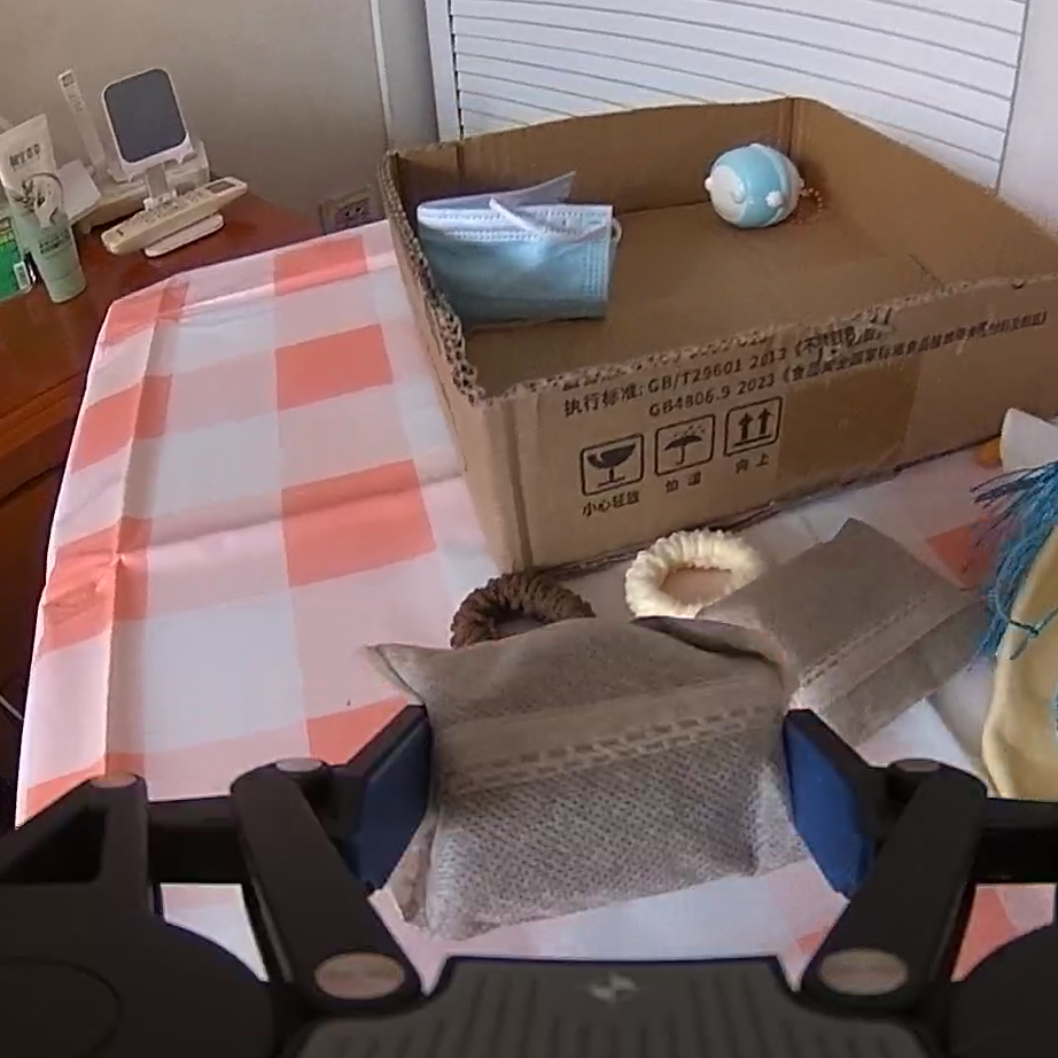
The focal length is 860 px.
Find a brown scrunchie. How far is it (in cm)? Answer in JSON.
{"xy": [515, 598], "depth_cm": 26.9}
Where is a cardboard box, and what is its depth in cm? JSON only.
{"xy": [872, 333], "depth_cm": 26.4}
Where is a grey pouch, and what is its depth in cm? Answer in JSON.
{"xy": [860, 619], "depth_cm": 24.1}
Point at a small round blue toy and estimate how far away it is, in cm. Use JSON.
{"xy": [751, 183], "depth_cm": 42.2}
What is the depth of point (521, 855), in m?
0.130
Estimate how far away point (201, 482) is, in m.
0.328
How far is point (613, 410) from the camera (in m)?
0.247
